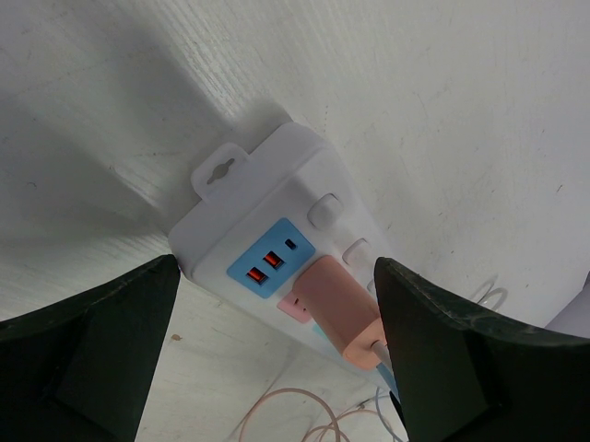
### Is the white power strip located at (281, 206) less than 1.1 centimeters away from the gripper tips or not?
no

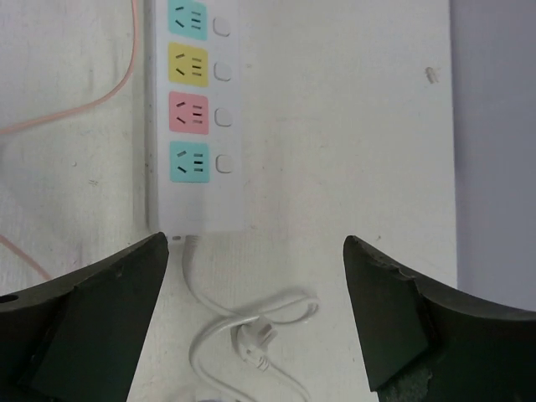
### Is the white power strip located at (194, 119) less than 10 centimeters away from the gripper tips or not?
no

